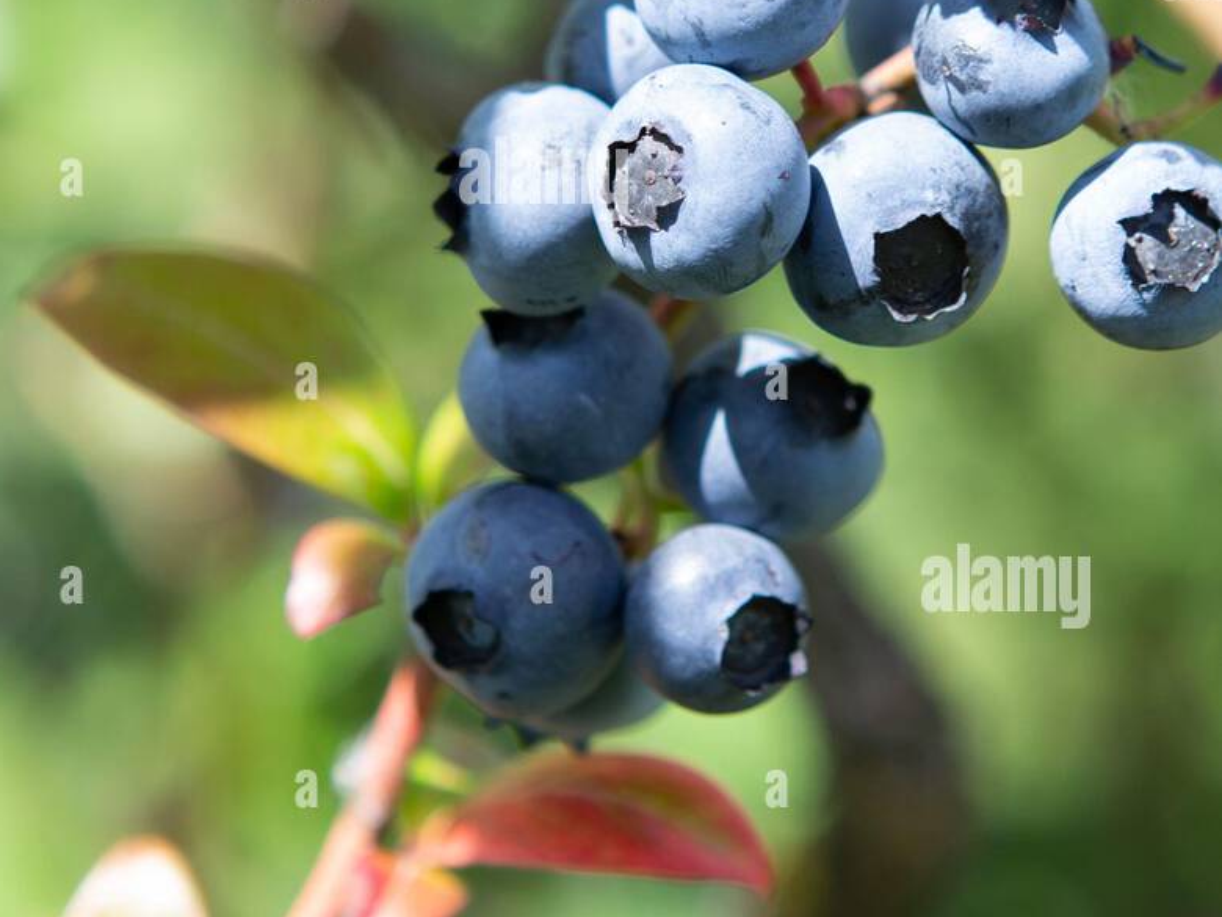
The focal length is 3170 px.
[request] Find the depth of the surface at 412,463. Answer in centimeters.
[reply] 23.1 cm
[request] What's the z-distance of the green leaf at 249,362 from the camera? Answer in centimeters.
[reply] 22.8 cm
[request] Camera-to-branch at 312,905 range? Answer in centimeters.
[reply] 22.1 cm
